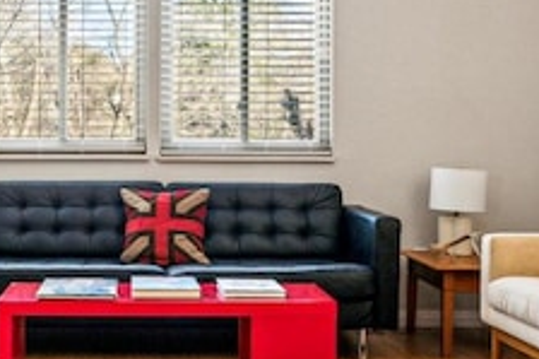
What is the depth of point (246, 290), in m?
3.721
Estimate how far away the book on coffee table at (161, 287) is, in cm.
369.1
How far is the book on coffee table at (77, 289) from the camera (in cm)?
369.9
